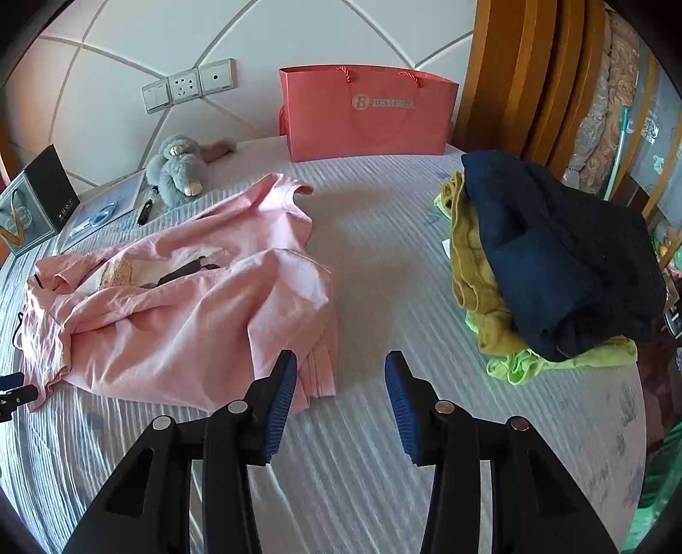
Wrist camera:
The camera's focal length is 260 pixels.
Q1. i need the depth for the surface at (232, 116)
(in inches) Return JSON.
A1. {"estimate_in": 20.8}

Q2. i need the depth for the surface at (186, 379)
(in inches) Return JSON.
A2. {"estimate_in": 6.2}

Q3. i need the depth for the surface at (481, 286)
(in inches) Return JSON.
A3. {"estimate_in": 7.3}

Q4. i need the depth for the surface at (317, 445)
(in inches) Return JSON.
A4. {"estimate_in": 6.1}

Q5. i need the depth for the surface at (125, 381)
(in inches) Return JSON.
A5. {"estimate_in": 5.9}

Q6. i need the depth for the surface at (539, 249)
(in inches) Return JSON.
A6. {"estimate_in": 5.5}

